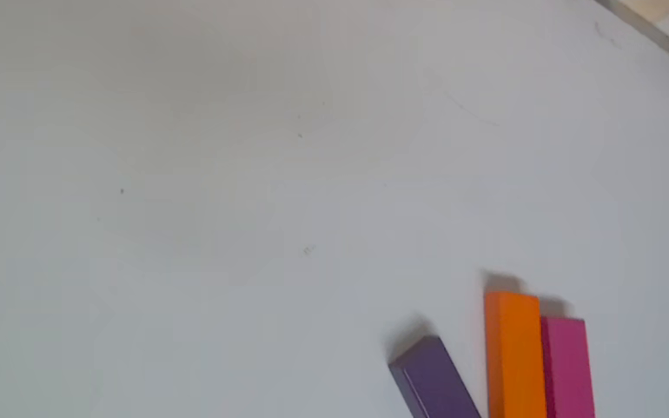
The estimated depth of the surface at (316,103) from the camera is 33.3 centimetres.
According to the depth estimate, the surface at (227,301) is 29.1 centimetres from the camera.
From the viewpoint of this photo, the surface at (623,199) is 42.4 centimetres away.
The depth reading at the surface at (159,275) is 27.9 centimetres.
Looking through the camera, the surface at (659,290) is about 42.0 centimetres away.
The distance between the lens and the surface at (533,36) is 42.0 centimetres.
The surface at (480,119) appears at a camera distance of 38.3 centimetres.
